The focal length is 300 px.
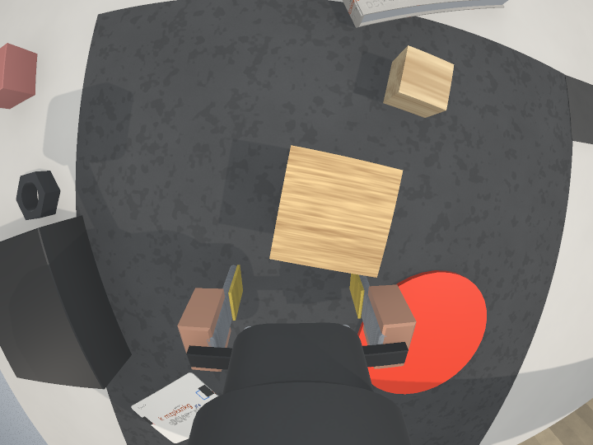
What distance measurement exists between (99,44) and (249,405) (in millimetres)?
221

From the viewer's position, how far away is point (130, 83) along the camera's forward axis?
153 millimetres

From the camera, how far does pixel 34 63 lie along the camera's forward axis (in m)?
0.144

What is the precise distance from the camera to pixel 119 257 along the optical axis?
17.3 cm

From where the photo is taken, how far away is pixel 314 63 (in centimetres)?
15.4

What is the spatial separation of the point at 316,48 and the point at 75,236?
0.188 meters

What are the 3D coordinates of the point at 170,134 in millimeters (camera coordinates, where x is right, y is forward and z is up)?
(-74, 160, 51)

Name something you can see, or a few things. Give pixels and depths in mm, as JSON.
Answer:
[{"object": "nut", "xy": [45, 194], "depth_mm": 151}, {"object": "cube", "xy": [16, 75], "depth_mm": 129}, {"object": "card", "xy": [175, 406], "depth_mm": 195}, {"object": "block", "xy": [334, 212], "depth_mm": 121}, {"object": "coaster", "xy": [436, 332], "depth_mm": 180}, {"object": "box", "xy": [58, 309], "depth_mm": 133}]

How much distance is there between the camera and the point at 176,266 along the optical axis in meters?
0.174

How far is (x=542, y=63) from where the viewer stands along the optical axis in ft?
0.490

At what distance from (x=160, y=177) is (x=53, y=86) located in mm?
122

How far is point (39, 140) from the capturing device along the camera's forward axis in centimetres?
15.9

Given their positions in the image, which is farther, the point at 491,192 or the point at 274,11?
the point at 491,192

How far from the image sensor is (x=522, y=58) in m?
0.150

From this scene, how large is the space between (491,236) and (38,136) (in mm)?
332

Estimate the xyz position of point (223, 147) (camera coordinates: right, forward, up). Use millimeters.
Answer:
(-41, 162, 42)
